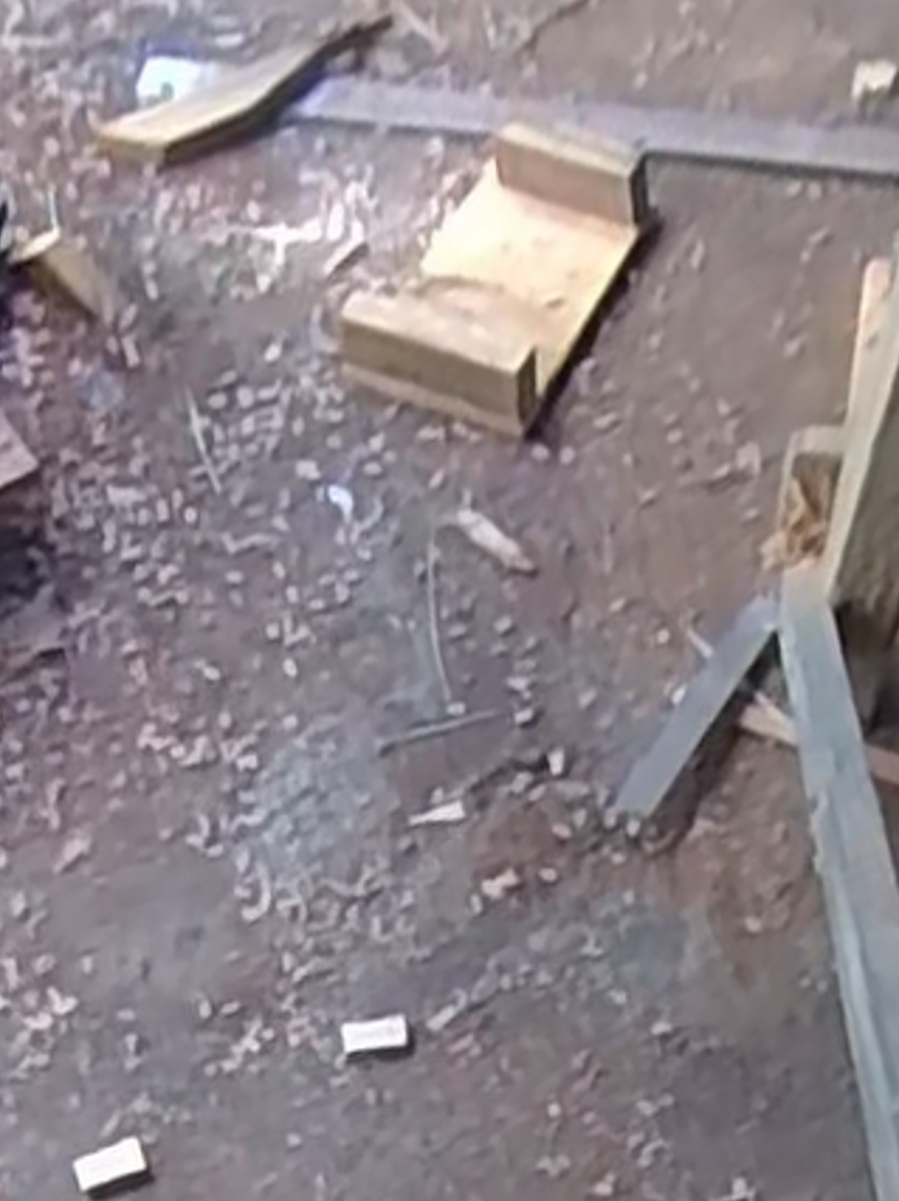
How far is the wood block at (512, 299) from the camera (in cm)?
149.7
